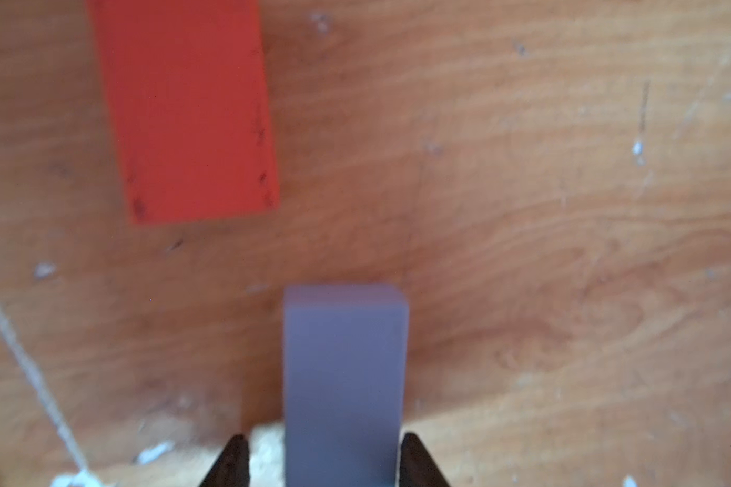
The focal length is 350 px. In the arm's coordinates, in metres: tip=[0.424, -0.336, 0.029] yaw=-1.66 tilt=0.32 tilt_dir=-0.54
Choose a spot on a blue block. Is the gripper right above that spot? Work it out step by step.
Blue block: pixel (343, 384)
Where the gripper would land: (324, 452)
Gap right in the image ≈ 0.002 m
Gap up in the image ≈ 0.026 m
Image right, in the arm's axes = (cos(yaw), sin(yaw)) = (cos(-1.66), sin(-1.66)) = (-0.089, -0.996)
Image up, in the arm's axes = (-sin(yaw), cos(yaw)) = (0.996, -0.089)
Move = gap right × image right + gap up × image up = 0.002 × (-0.089, -0.996) + 0.026 × (0.996, -0.089) = (0.026, -0.004) m
New position = tip + move = (0.424, -0.336) + (0.026, -0.004) = (0.450, -0.340) m
Distance to move = √(0.026² + (-0.004)²) = 0.026 m
Lined up (within 0.02 m)? 0.026 ≥ 0.02, so no
